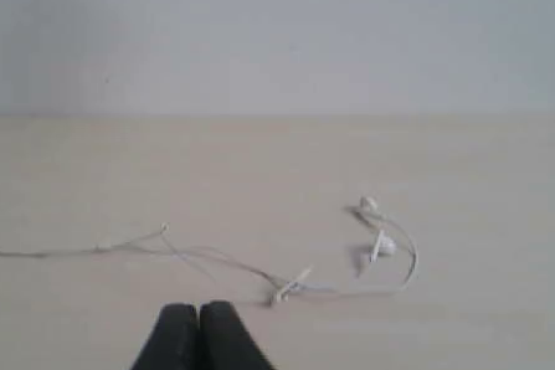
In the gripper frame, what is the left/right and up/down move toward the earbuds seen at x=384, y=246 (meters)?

It's 0.155 m right and 0.144 m down.

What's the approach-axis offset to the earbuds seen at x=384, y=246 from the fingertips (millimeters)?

327 mm forward.

